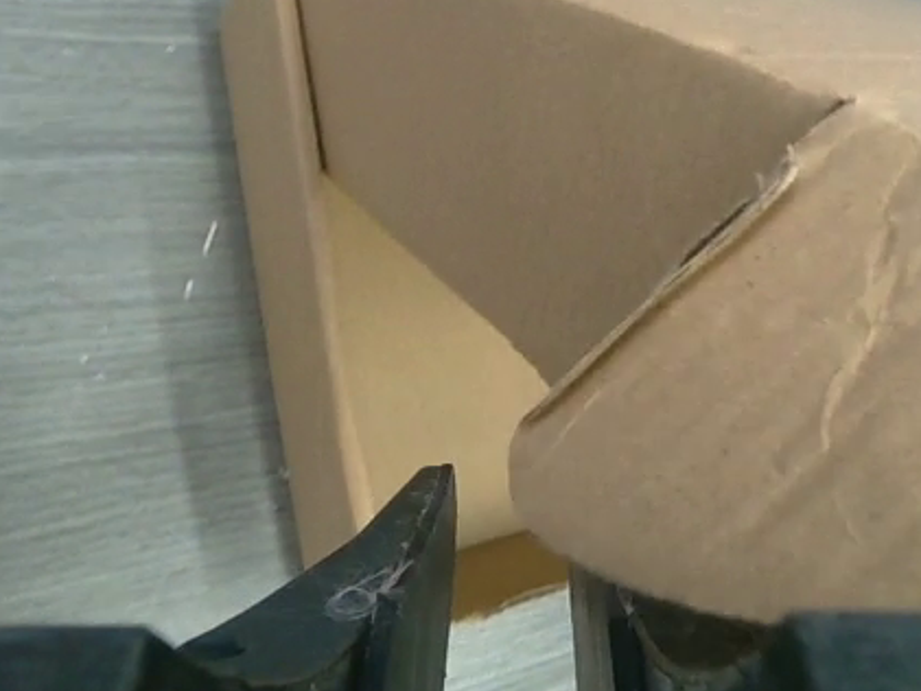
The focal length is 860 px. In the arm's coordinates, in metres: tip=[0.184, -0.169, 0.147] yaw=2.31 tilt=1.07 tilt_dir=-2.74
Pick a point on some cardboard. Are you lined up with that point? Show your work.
Cardboard: pixel (847, 263)
Spot straight below the gripper: (325, 472)
Error right in the picture ~ -0.012 m (as if seen from straight overhead; perspective puts the point's pixel right of the landing spot)
Error up in the picture ~ 0.021 m
Picture right, in the arm's axes = (cos(yaw), sin(yaw)) = (cos(2.31), sin(2.31)) = (-0.674, 0.739)
Picture up, in the arm's axes = (-sin(yaw), cos(yaw)) = (-0.739, -0.674)
Move = error right * picture right + error up * picture up = -0.012 * (-0.674, 0.739) + 0.021 * (-0.739, -0.674) = (-0.007, -0.023) m
Goal = tip + move = (0.184, -0.169) + (-0.007, -0.023) = (0.177, -0.192) m
Distance to move = sqrt((-0.007)**2 + (-0.023)**2) = 0.024 m
Lined up (within 0.02 m)? 0.024 >= 0.02, so no
